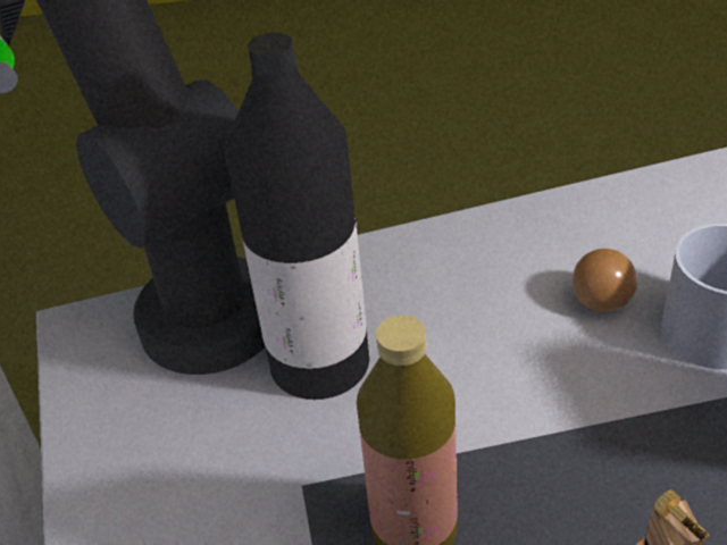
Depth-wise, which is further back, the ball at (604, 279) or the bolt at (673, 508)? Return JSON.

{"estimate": "ball"}

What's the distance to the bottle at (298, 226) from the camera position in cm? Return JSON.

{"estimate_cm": 68.8}

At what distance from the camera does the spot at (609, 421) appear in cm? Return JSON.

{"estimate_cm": 77.4}

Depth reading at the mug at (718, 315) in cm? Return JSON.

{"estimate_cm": 76.7}

